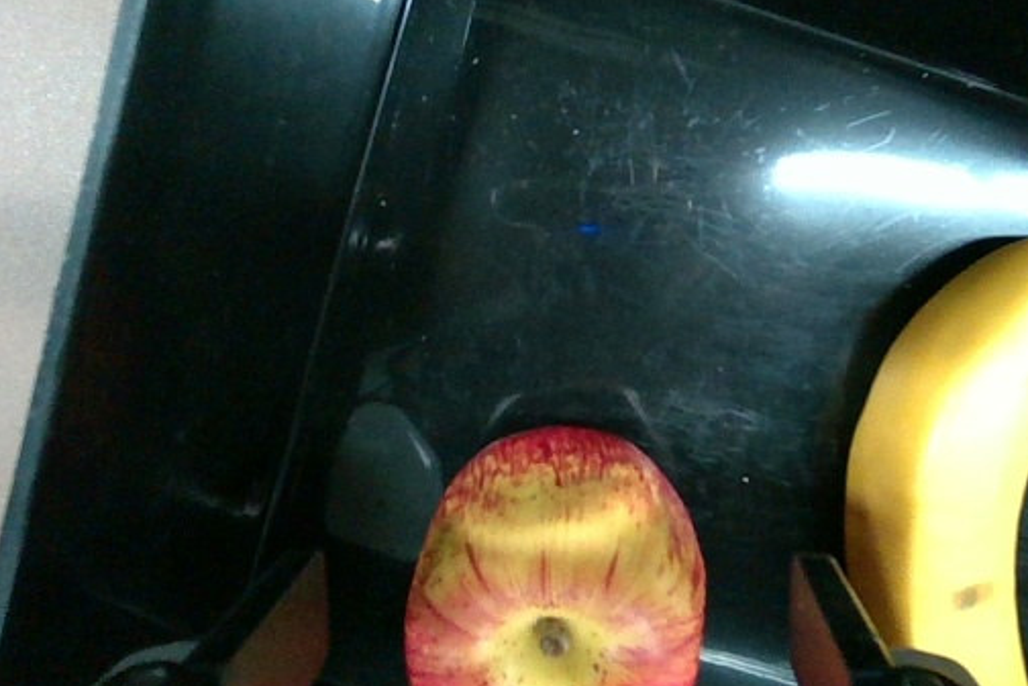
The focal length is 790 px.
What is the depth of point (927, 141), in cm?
21.6
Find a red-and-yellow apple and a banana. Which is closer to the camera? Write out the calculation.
Red-and-yellow apple: at (555, 601), depth ≈ 15.8 cm
Banana: at (971, 454), depth ≈ 18.7 cm
Comparison: 15.8 < 18.7
Answer: red-and-yellow apple
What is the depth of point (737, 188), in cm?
21.7
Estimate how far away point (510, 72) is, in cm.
21.3
